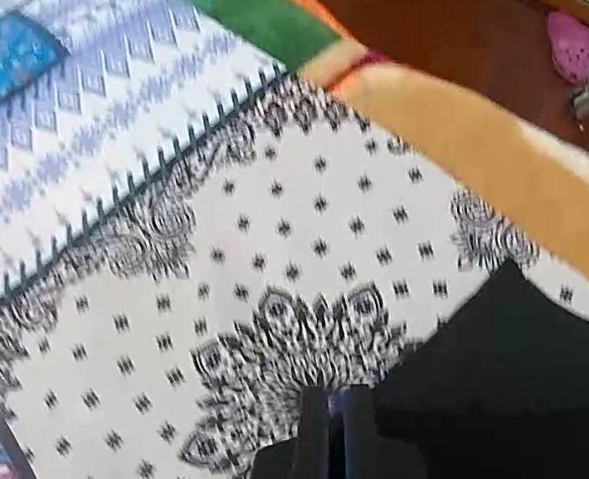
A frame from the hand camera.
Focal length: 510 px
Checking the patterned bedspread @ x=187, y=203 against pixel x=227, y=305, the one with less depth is pixel x=227, y=305.
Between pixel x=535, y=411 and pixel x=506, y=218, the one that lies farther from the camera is pixel x=506, y=218.
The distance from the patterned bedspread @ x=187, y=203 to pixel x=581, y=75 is 973 mm.
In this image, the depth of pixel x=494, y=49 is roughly 1009 mm.
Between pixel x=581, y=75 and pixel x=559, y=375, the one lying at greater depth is pixel x=581, y=75.
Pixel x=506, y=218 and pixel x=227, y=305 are 131 mm apart.
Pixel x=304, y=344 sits 196 mm from the camera.
